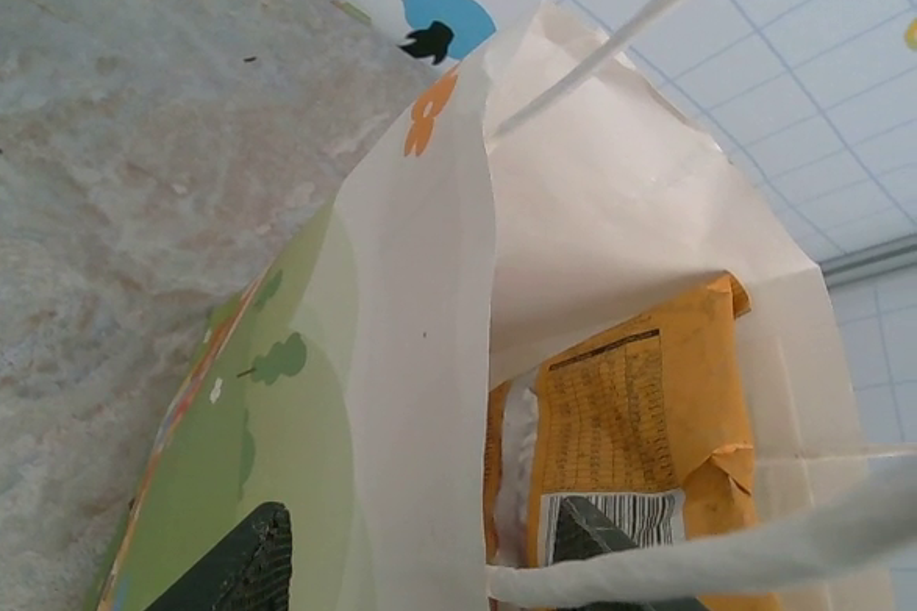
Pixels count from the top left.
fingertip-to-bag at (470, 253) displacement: right: 0.01 meters, then up: 0.03 meters, then forward: 0.03 meters
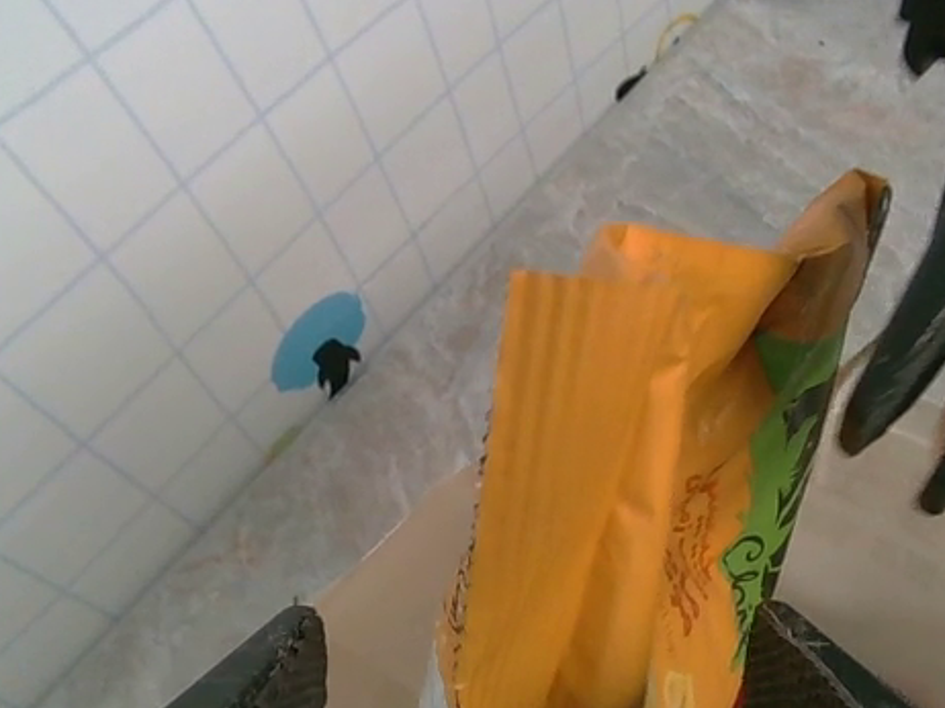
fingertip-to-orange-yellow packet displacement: right: 0.01 meters, then up: 0.04 meters, then back: 0.01 meters
